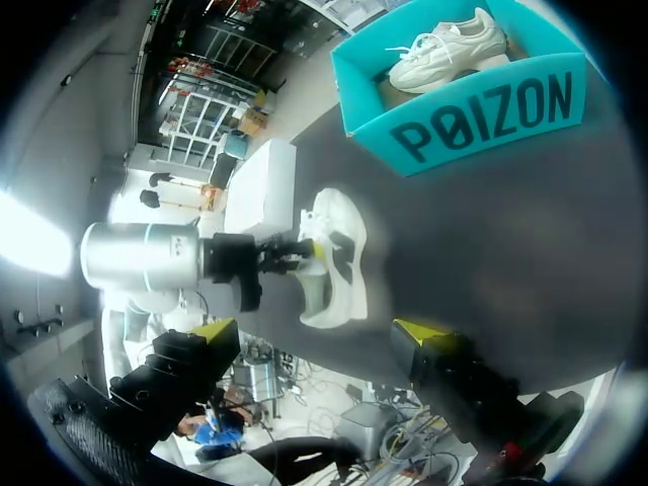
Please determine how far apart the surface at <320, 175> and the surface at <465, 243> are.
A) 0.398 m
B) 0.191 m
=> A)
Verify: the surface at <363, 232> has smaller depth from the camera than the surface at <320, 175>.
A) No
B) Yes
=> B)
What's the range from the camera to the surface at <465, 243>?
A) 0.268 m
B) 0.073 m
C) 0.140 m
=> A)
